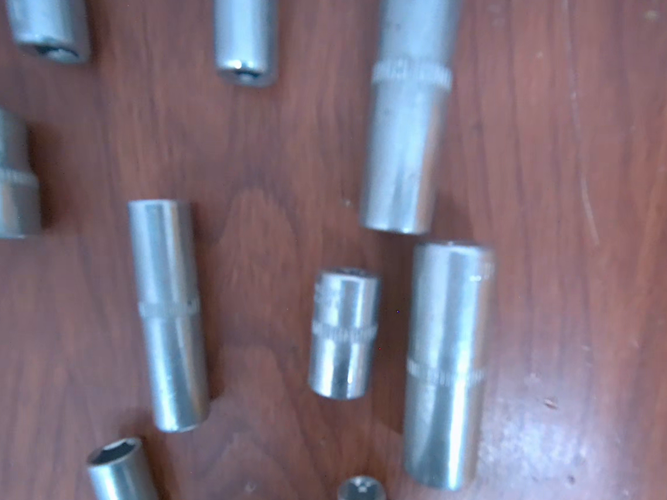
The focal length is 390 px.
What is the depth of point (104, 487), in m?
0.091
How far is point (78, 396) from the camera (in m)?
0.098
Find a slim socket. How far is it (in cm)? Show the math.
Location: (161, 238)
Edge pixels: (158, 199), (181, 431)
Size in pixels = sqrt((181 - 158)^2 + (431 - 199)^2) = 233 px
Real size ≈ 4.8 cm
Distance = focal length * real size / size in pixels = 390 * 4.8 / 233 = 8.0 cm
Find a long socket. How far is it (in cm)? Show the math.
Location: (454, 267)
Edge pixels: (438, 488), (456, 242)
Size in pixels = sqrt((456 - 438)^2 + (488 - 242)^2) = 247 px
Real size ≈ 4.9 cm
Distance = focal length * real size / size in pixels = 390 * 4.9 / 247 = 7.7 cm
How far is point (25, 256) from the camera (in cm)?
9.1
